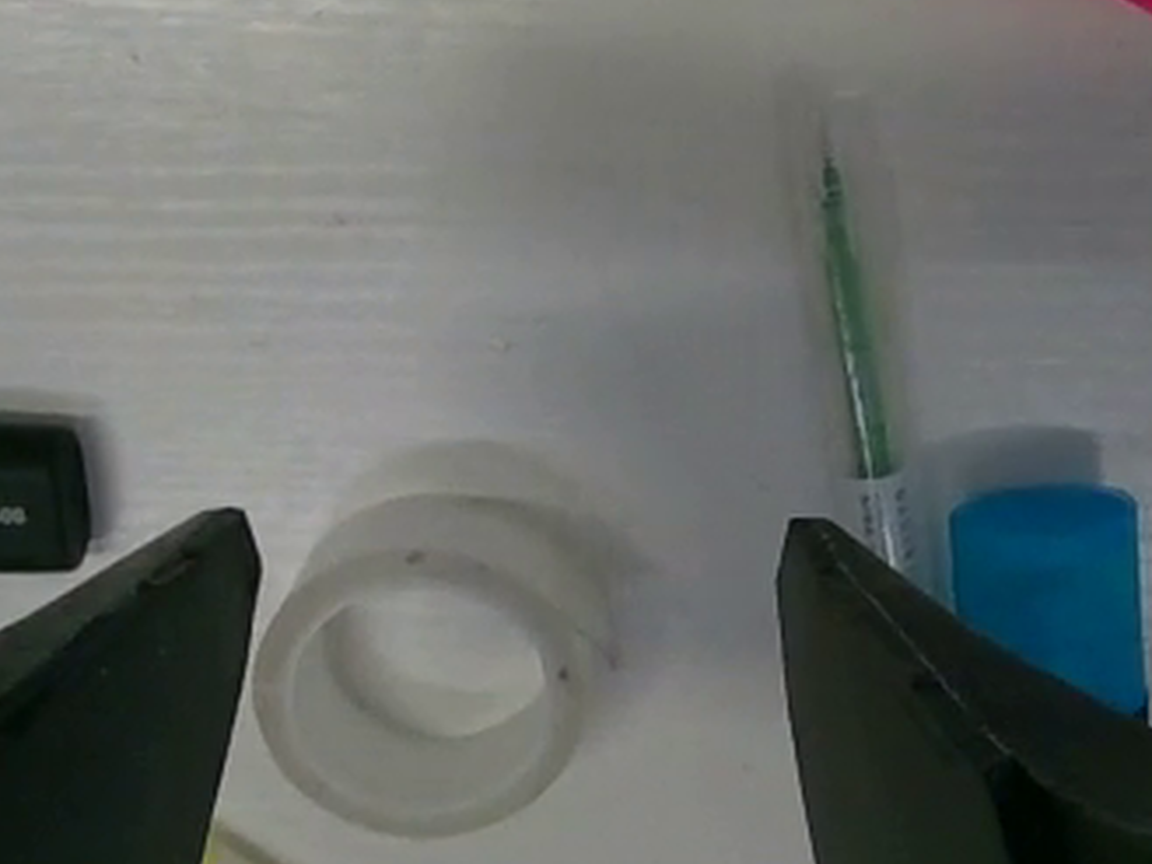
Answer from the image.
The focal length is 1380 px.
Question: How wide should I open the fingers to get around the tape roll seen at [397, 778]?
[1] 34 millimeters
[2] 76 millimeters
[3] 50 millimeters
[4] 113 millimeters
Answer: 3

